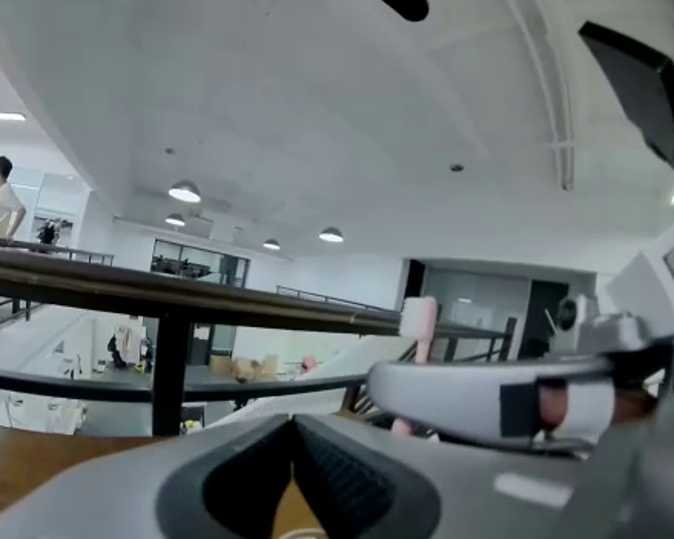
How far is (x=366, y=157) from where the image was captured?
391.0cm

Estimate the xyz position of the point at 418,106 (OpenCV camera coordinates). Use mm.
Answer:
(1082, -2041, 2668)

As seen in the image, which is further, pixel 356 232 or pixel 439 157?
pixel 356 232

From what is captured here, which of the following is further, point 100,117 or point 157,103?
point 157,103

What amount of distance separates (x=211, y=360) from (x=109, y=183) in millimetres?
5741

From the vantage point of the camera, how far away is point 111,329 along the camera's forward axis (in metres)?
4.471

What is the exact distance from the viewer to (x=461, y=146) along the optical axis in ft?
10.471

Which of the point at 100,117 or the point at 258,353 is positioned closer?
the point at 100,117

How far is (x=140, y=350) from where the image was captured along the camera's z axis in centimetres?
514.5

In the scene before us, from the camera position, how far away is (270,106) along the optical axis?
2877 mm

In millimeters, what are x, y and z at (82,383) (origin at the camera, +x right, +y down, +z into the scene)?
(-449, 196, 227)

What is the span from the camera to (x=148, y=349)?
5349 millimetres

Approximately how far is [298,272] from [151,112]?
18.411 feet

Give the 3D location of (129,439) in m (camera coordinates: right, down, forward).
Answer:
(-0.332, 0.281, 0.222)

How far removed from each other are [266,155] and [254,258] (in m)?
3.833

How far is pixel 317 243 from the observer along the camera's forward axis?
6.733 meters

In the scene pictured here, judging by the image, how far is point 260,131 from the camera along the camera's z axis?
11.051ft

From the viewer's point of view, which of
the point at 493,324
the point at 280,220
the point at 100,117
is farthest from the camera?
the point at 280,220

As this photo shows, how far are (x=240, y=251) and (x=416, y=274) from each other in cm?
507.6

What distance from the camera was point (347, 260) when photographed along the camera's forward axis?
614.4cm

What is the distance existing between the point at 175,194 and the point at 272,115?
6.094 feet

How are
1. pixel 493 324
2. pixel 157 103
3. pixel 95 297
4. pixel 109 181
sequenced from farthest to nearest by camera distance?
pixel 493 324, pixel 109 181, pixel 157 103, pixel 95 297

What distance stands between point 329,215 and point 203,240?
3.763 meters
